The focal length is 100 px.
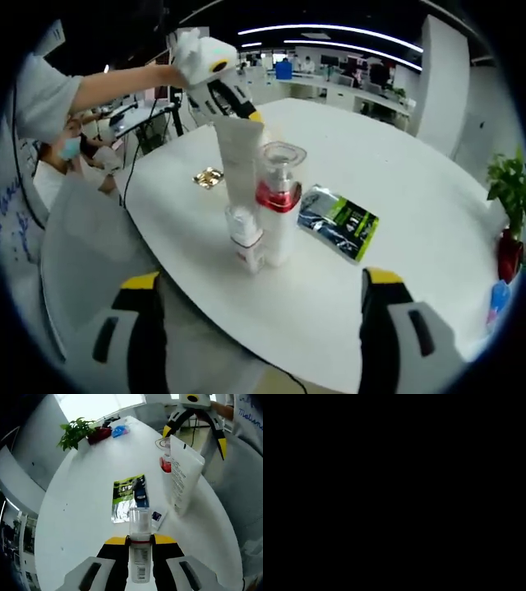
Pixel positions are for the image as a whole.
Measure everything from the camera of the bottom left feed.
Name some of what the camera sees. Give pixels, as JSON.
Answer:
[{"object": "clear-capped bottle", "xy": [140, 536]}]

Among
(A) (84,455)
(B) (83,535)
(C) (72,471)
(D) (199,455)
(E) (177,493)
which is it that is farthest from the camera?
(A) (84,455)

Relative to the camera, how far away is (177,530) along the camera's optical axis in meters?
0.198

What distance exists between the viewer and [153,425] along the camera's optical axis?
120.3 cm

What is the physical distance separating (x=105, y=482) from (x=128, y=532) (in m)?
0.231

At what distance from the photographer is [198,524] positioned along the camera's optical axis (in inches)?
7.24

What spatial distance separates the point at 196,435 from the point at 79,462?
236.8 centimetres

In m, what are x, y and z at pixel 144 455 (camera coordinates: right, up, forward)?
(0.056, 0.160, 0.397)

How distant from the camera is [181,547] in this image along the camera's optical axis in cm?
17.2

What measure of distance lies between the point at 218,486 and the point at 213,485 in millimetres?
21

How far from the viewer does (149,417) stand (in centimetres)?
110.1

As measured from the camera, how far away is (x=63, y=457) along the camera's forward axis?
1867 millimetres

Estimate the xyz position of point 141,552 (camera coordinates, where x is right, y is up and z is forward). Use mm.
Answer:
(12, -75, 103)

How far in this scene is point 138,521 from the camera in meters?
0.109

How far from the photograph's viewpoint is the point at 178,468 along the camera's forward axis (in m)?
0.106

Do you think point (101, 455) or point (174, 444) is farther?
point (101, 455)

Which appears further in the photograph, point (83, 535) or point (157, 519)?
point (83, 535)

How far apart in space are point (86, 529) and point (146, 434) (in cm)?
61.3
